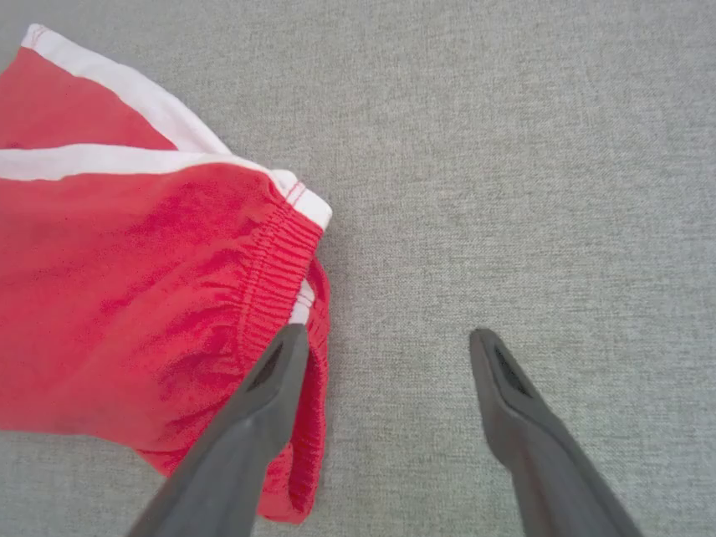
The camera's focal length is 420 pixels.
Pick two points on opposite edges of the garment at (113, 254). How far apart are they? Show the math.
Actual span ~ 16.3 cm
Opposite edges: (59, 433), (163, 90)
Apparent span = sqrt((163 - 59)**2 + (433 - 90)**2) = 358 px
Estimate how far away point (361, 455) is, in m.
0.150
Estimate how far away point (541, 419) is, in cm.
7.7
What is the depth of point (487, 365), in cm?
9.2
